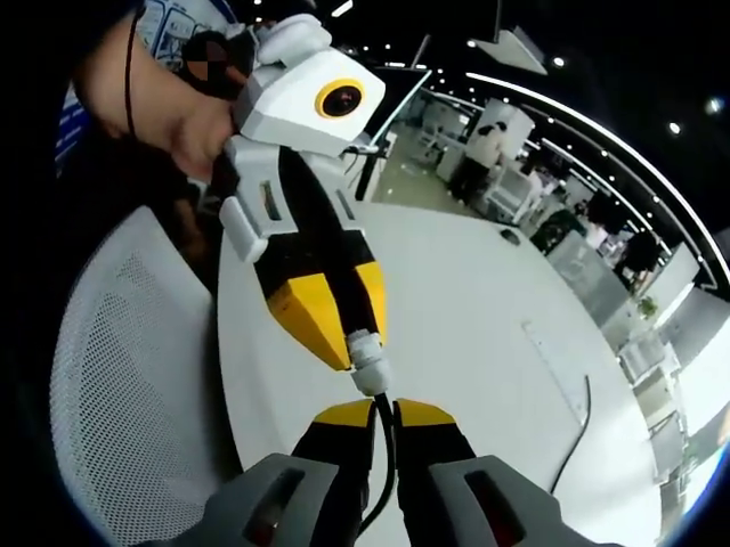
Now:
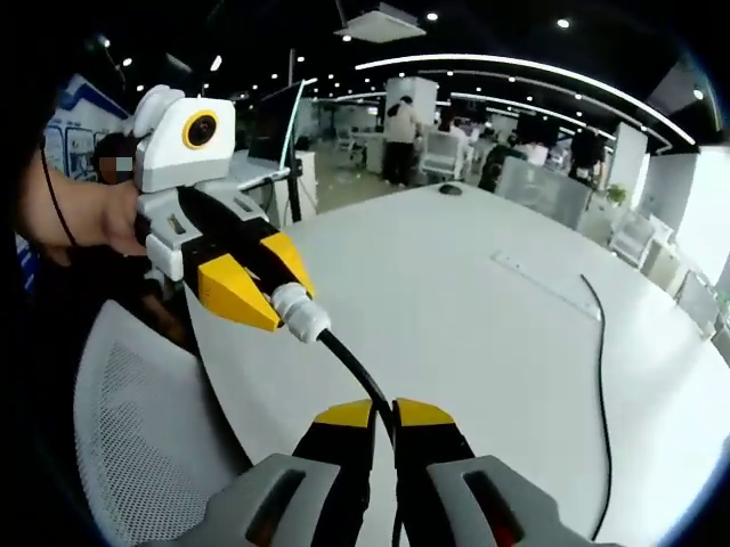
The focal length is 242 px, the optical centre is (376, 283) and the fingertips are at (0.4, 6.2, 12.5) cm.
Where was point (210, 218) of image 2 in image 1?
[309, 209]
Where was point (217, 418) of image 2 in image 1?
[211, 369]
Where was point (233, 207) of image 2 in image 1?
[335, 204]
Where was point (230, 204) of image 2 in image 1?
[333, 197]
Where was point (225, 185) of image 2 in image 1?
[332, 166]
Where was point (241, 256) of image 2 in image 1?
[332, 280]
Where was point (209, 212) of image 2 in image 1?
[310, 200]
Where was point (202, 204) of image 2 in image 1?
[304, 184]
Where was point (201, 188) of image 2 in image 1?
[306, 159]
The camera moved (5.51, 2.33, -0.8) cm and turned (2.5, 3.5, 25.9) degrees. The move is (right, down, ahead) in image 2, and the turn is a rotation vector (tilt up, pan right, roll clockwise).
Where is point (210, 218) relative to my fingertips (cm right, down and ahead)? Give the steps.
Same point in image 1: (309, 209)
Lens distortion: too large to triangulate
Depth by eye: about 13.6 cm
Right of the camera: about -11.6 cm
Down from the camera: about -4.6 cm
Offset = (right, down, depth) - fingertips = (-11.6, -4.6, 13.6) - (0.4, 6.2, 12.5) = (-12.0, -10.8, 1.1) cm
Between the fingers? no
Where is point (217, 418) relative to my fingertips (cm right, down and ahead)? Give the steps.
Same point in image 1: (211, 369)
Lens distortion: too large to triangulate
Depth by eye: about 21.7 cm
Right of the camera: about -19.8 cm
Down from the camera: about 16.9 cm
Offset = (right, down, depth) - fingertips = (-19.8, 16.9, 21.7) - (0.4, 6.2, 12.5) = (-20.2, 10.7, 9.2) cm
Between the fingers? no
